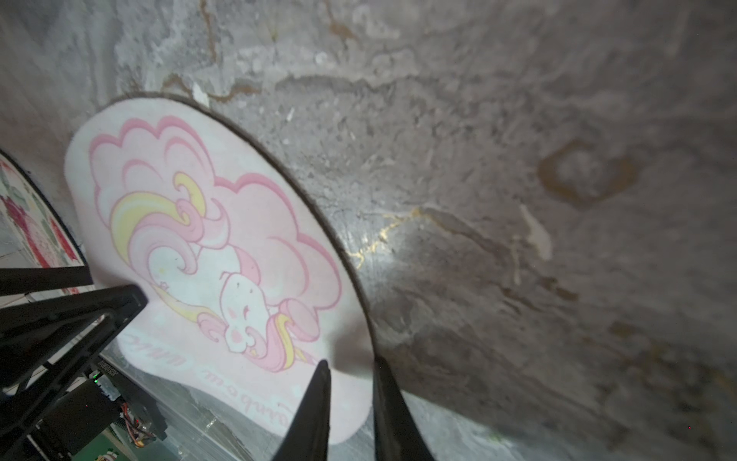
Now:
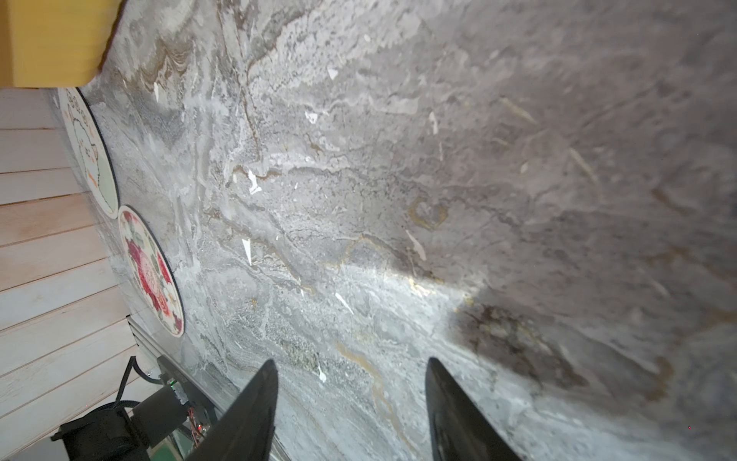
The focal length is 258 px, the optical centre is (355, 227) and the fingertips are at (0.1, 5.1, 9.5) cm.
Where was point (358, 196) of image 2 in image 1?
[425, 137]
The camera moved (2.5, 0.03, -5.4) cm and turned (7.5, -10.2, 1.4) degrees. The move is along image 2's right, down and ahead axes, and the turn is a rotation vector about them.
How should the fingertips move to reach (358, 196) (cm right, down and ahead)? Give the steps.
Same point in image 1: (425, 137)
Lens distortion: small
Corrected for the turn = (425, 137) rotated by (-7.5, 10.2, -1.4) degrees = (472, 167)
Shift in x = 472 − 358 = 114 px
Pixels from centre = 472 − 355 = 117 px
Depth = (focal length × move right − pixels from centre × move ahead) ÷ shift = (258 × 2.5 − 117 × (-5.4)) ÷ 114 = (645 − (-631.8)) ÷ 114 = 1276.8 ÷ 114 = 11.2 cm
Right of the camera = (x − centre x) × depth ÷ focal length = (358 − 355) × 11.2 ÷ 258 = 0.1 cm
Down from the camera = (y − centre y) × depth ÷ focal length = (196 − 227) × 11.2 ÷ 258 = -1.3 cm
From the fingertips = (right, down, depth) − fingertips = (0.1, -1.3, 11.2) − (0.1, 5.1, 9.5) = (0.0, -6.4, 1.7) cm
Between the fingers? no
